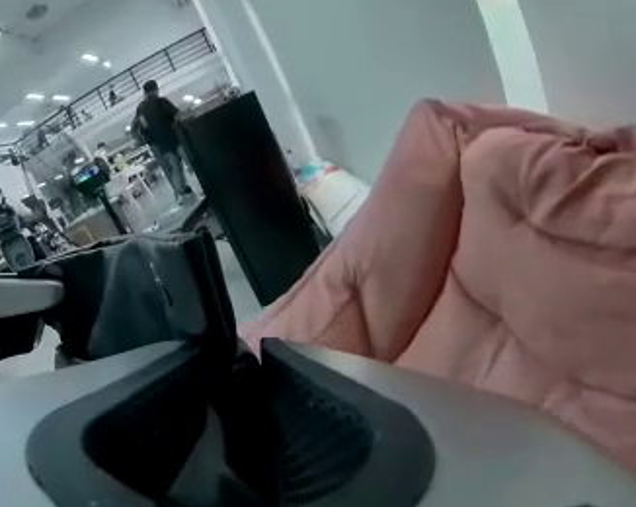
Question: Calculate the distance from the spot at pixel (469, 123) to the spot at pixel (237, 10). [m] Leave out the unit.
Answer: 1.975

Question: Tell me the distance from the viewpoint to the spot at pixel (237, 10). [m] Leave out the unit.
Answer: 1.522

Question: From where this photo was taken, how far away is the spot at pixel (86, 36) (m)? Leave out the unit.
Answer: 1.930

